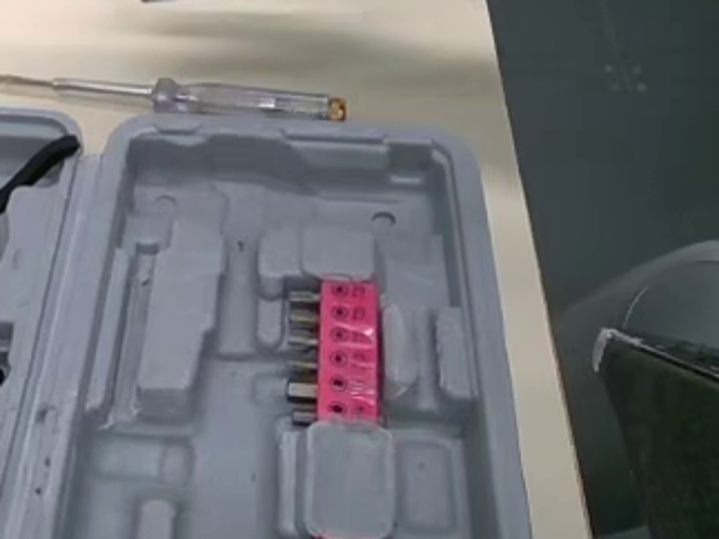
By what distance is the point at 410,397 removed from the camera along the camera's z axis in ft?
0.79

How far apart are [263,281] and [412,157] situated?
7.0cm

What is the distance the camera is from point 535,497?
241 mm

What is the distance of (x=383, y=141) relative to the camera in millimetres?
287

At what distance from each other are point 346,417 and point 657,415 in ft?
0.46

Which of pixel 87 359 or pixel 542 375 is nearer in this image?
pixel 87 359

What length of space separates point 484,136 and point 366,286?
92 mm

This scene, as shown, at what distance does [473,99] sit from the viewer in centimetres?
33.0

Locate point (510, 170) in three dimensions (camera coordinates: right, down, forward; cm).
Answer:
(5.0, -3.3, 31.0)

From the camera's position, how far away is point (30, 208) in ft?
0.85

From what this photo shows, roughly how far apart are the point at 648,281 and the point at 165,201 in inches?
8.36

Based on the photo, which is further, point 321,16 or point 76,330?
point 321,16

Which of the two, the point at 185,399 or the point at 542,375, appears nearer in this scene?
the point at 185,399

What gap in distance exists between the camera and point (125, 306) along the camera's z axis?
0.24m

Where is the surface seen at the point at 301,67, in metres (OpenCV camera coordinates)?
(-0.022, -0.075, 0.331)

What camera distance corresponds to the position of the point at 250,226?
0.27m

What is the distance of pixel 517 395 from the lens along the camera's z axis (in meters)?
0.26

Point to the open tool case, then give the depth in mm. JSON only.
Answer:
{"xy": [176, 161], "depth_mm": 281}
